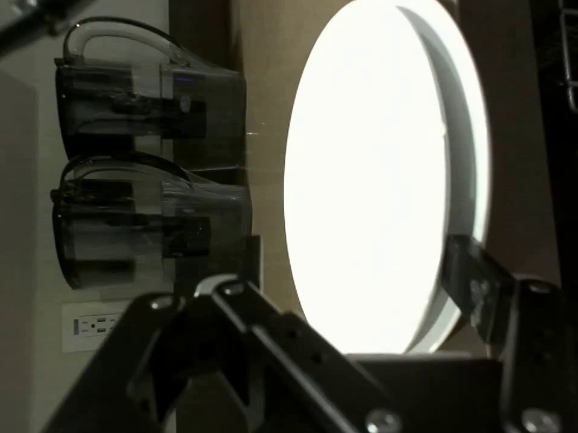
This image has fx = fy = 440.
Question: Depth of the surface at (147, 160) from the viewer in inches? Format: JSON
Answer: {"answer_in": 22.5}

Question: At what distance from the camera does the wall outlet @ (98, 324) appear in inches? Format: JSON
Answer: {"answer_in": 28.6}

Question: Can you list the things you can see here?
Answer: I can see two clear pitchers with handles, a bright white dish, a wall outlet, a counter and parts of a black gripper.

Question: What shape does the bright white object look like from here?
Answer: An elongated oval

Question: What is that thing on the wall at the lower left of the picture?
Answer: It's a white electrical outlet.

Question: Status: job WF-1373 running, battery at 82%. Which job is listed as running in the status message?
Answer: The job listed as running is WF-1373.

